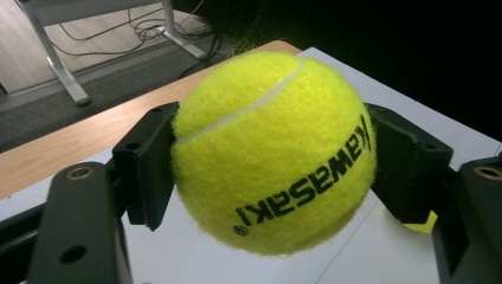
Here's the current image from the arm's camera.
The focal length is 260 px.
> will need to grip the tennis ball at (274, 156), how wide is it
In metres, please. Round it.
0.07
